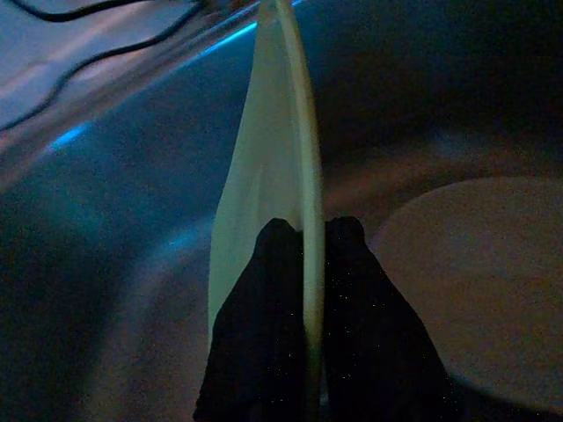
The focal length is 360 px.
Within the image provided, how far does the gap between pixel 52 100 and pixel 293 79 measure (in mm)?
407

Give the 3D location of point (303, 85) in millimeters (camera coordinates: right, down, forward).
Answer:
(5, -27, 79)

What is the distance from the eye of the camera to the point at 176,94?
0.295m

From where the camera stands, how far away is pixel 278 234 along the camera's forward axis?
0.083m

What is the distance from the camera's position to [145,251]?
0.375 metres

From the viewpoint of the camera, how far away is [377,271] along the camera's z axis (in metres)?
0.070

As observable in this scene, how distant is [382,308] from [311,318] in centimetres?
1.3

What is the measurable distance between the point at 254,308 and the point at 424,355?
1.16 inches

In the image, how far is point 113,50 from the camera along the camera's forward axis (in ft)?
1.149

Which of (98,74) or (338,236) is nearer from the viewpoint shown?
(338,236)

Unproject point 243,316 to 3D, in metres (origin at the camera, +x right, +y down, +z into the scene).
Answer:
(-0.007, 0.019, 0.063)

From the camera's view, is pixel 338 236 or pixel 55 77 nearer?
pixel 338 236

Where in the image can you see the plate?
[272,158]

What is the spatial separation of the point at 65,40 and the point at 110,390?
0.336 meters

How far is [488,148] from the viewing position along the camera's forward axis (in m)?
0.284

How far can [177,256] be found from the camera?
378 mm

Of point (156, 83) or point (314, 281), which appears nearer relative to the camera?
point (314, 281)

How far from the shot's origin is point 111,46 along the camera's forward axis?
34.8 cm
